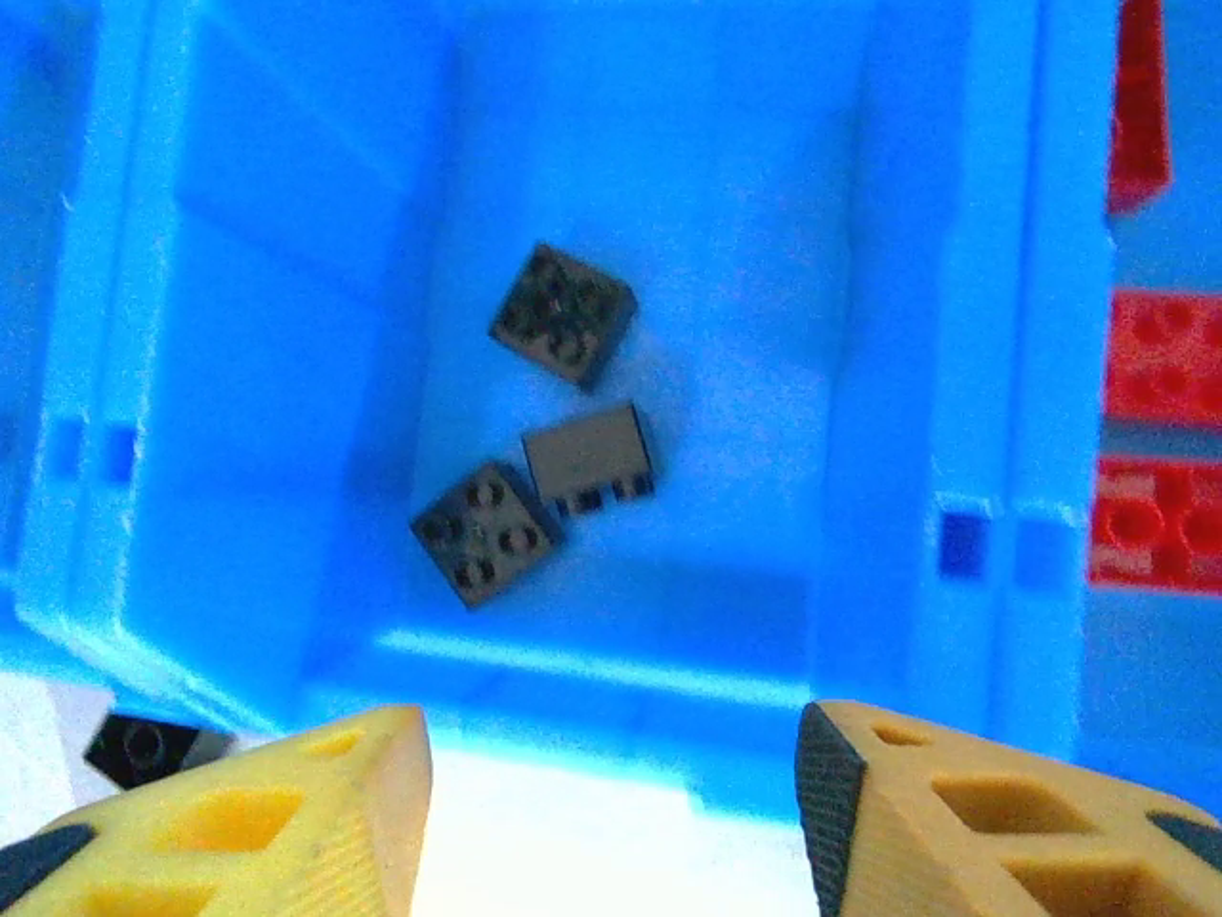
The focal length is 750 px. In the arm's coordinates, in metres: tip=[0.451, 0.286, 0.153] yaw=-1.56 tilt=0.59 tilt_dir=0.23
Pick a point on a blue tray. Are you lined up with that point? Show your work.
Blue tray: at (837, 191)
Where the gripper would land: (679, 631)
Error right in the image ≈ 0.050 m
Error up in the image ≈ 0.127 m
Image right, in the arm's axes = (cos(yaw), sin(yaw)) = (cos(-1.56), sin(-1.56)) = (0.011, -1.000)
Image up, in the arm's axes = (-sin(yaw), cos(yaw)) = (1.000, 0.011)
Move = error right · image right + error up · image up = 0.050 · (0.011, -1.000) + 0.127 · (1.000, 0.011) = (0.128, -0.049) m
New position = tip + move = (0.451, 0.286) + (0.128, -0.049) = (0.579, 0.237) m
Distance to move = √(0.128² + (-0.049)²) = 0.137 m
Lined up (within 0.02 m)? 0.137 ≥ 0.02, so no
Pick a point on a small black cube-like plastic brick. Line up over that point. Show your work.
Small black cube-like plastic brick: at (566, 314)
Where the gripper would land: (679, 631)
Error right in the image ≈ -0.028 m
Error up in the image ≈ 0.090 m
Image right, in the arm's axes = (cos(yaw), sin(yaw)) = (cos(-1.56), sin(-1.56)) = (0.011, -1.000)
Image up, in the arm's axes = (-sin(yaw), cos(yaw)) = (1.000, 0.011)
Move = error right · image right + error up · image up = -0.028 · (0.011, -1.000) + 0.090 · (1.000, 0.011) = (0.090, 0.029) m
New position = tip + move = (0.451, 0.286) + (0.090, 0.029) = (0.541, 0.315) m
Distance to move = √(0.090² + 0.029²) = 0.095 m
Lined up already (within 0.02 m)? 0.095 ≥ 0.02, so no
